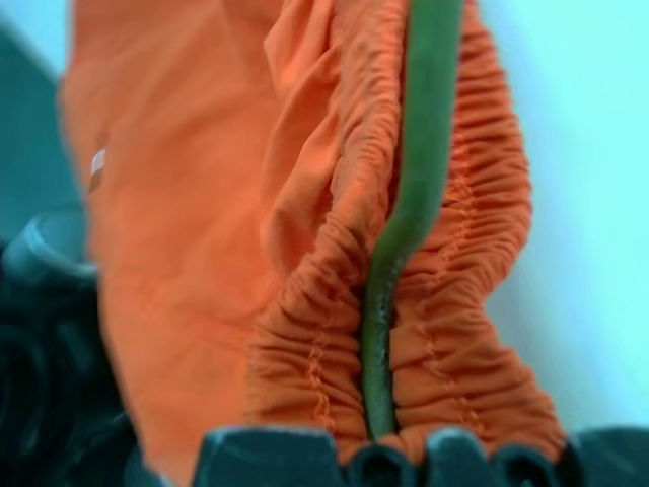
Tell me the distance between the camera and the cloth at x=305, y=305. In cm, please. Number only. 9.3
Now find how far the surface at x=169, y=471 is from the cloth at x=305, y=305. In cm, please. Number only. 9.9
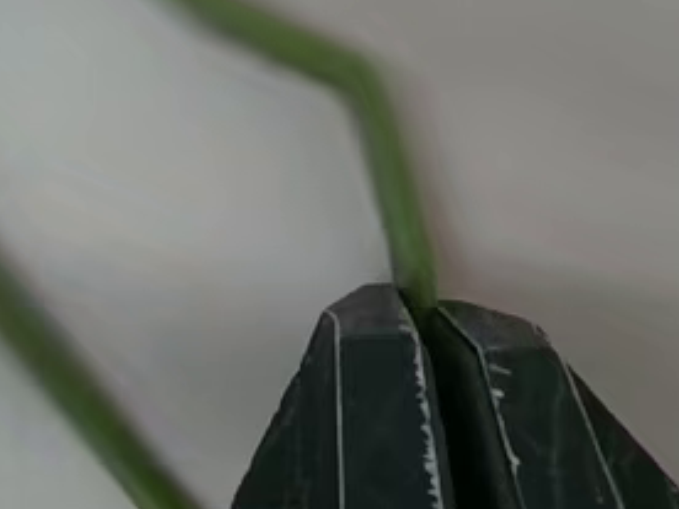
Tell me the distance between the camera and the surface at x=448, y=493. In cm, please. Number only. 6.4
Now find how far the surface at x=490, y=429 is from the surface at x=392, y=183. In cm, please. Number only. 4.8
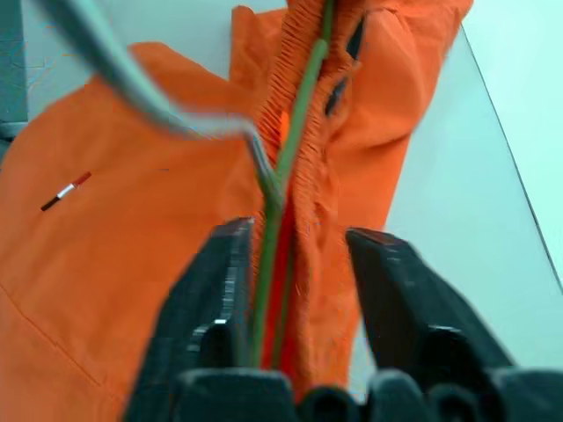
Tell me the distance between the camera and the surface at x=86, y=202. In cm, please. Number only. 22.7
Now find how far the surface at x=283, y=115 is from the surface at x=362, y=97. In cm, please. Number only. 12.8
